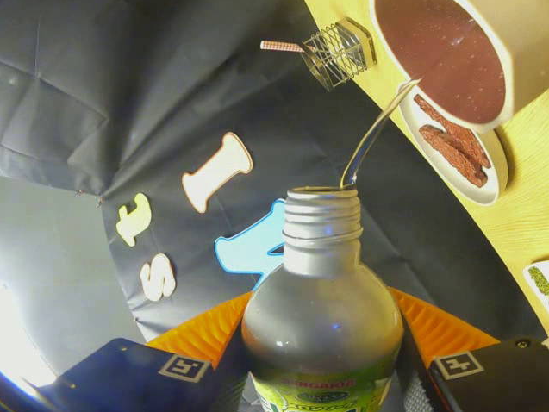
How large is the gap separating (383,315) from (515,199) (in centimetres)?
24.8

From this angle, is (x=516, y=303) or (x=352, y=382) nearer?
(x=352, y=382)

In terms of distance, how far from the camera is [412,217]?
0.544 m

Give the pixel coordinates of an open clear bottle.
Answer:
[323,324]

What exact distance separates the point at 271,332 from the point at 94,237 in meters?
1.634

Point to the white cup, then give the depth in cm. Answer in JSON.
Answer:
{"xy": [494, 33], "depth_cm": 3.7}

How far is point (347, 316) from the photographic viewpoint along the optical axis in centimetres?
8.7

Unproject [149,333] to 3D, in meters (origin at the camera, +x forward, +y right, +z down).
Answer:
(1.028, -0.568, 0.643)

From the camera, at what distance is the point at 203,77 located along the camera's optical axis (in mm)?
816

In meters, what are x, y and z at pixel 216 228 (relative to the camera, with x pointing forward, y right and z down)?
(0.836, -0.174, 0.080)

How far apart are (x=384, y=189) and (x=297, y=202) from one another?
541 mm

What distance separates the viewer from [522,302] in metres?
0.383

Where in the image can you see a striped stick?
[281,46]

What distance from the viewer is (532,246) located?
0.227 metres

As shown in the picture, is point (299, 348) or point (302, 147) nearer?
point (299, 348)

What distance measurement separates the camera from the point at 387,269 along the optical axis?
0.554m

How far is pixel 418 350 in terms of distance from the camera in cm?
7.8

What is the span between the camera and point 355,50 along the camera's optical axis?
0.318 meters

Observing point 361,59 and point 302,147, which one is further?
point 302,147

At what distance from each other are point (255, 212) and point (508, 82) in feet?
2.378
